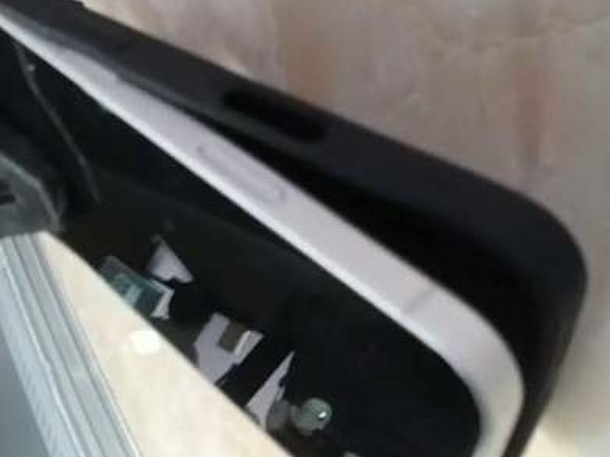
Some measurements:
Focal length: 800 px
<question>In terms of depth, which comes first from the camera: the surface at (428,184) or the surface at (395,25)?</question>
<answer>the surface at (428,184)</answer>
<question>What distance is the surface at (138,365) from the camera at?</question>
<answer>approx. 347mm</answer>
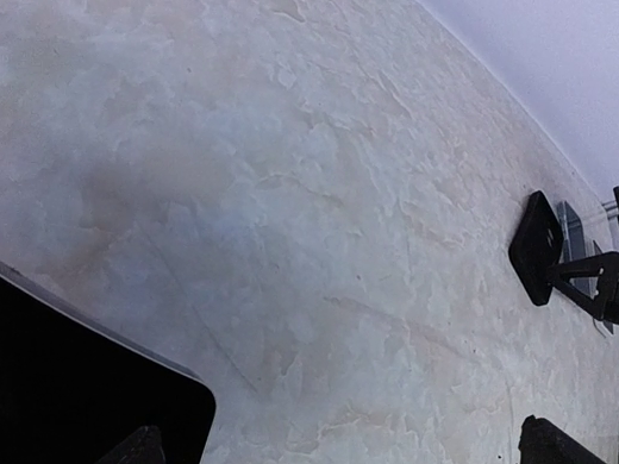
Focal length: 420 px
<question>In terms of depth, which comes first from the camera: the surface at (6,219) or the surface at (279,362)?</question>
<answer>the surface at (6,219)</answer>
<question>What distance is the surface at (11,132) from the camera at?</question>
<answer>approx. 156mm</answer>
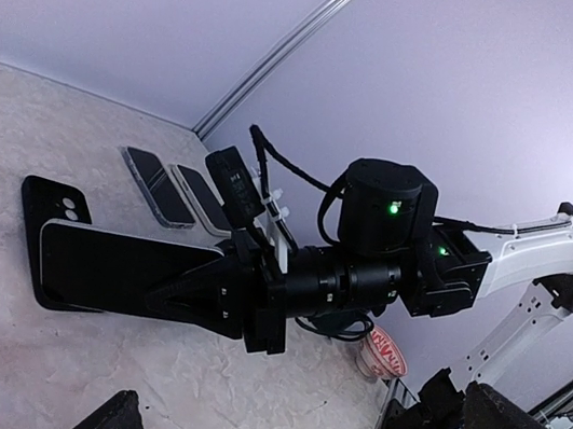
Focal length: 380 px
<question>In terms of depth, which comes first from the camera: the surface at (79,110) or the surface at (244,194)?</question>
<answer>the surface at (244,194)</answer>
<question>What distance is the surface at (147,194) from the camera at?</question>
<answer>approx. 501mm</answer>
